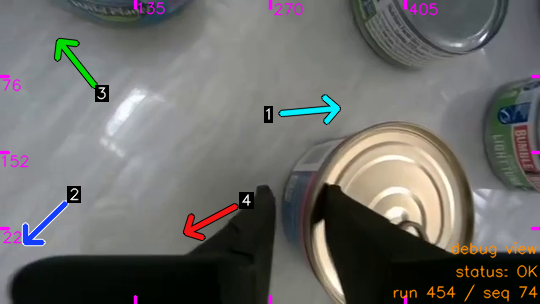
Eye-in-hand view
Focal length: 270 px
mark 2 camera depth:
10.3 centimetres.
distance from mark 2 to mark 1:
14.2 centimetres.
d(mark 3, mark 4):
9.0 centimetres.
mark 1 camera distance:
13.6 centimetres.
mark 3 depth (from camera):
10.3 centimetres.
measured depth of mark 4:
12.0 centimetres.
